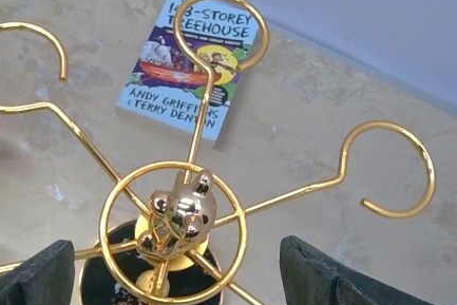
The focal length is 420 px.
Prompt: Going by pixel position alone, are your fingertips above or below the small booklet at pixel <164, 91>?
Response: The fingertips appear below the small booklet at pixel <164, 91> in the camera image.

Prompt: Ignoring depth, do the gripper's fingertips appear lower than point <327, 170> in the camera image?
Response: Yes.

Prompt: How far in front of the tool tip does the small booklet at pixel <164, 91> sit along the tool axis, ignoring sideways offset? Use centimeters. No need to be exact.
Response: Something like 35 cm.

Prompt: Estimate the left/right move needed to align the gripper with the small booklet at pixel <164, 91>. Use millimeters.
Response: Something like 15 mm to the left.

